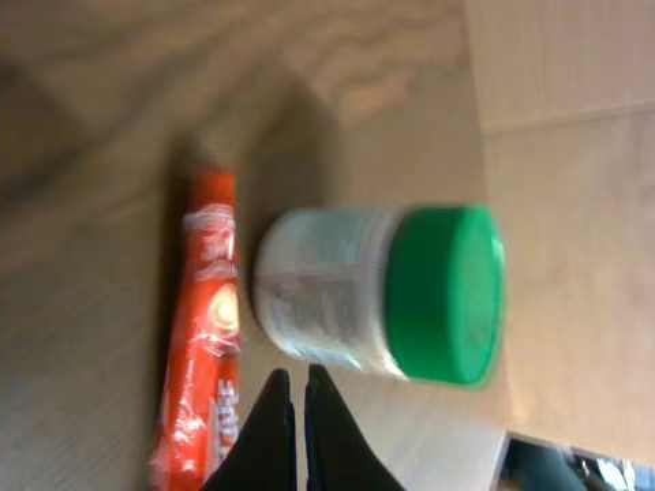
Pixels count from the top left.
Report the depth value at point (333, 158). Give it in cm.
23.8 cm.
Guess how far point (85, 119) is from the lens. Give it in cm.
12.5 cm.
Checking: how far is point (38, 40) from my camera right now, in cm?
11.4 cm.
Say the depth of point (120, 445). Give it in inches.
5.3 in.
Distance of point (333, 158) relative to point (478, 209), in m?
0.099 m.
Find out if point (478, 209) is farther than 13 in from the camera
No.
